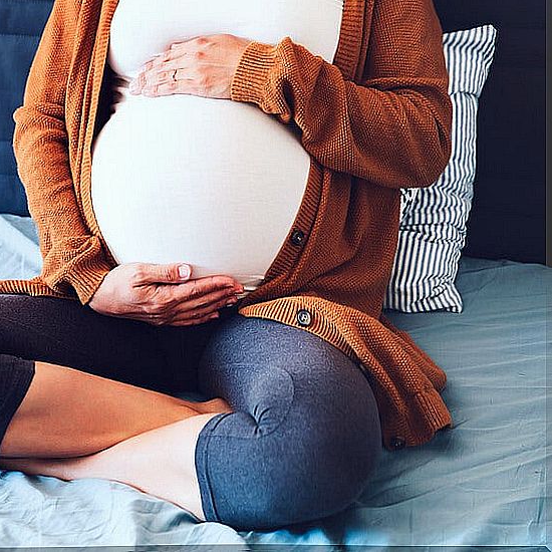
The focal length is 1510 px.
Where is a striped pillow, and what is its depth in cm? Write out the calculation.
Pixel: (445, 195)
Opposite edges: (417, 311), (479, 26)
Span in the image = √((479 - 417)² + (311 - 26)²) = 292 px
Real span ≈ 47.4 cm
Distance = focal length × real span / span in the image = 1510 × 47.4 / 292 = 245.1 cm
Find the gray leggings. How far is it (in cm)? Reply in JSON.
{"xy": [226, 358], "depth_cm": 201.9}
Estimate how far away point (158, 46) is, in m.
2.165
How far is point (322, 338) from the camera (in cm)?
196.2
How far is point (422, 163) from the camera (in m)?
2.117
